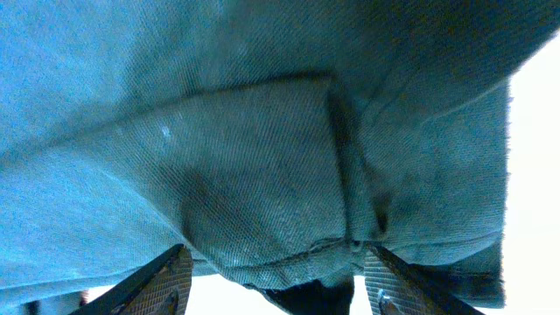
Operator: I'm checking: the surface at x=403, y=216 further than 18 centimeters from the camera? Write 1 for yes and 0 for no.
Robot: 0
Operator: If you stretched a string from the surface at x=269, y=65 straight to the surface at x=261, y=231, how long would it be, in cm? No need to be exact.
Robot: 5 centimeters
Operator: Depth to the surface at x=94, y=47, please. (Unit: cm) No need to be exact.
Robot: 9 centimeters
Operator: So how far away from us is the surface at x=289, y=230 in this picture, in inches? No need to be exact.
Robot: 4 inches
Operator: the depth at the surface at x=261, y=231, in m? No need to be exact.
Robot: 0.09 meters
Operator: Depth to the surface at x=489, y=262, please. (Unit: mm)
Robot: 110 millimeters
